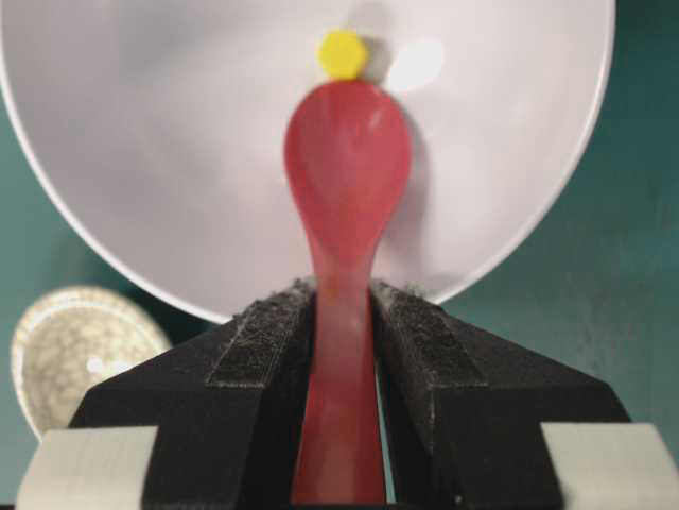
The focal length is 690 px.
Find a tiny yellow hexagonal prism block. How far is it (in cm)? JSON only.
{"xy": [343, 52], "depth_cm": 21.0}
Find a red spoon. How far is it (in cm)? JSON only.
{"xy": [347, 142], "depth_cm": 20.0}
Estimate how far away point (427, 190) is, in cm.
20.7
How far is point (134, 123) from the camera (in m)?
0.21
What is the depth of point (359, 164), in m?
0.19
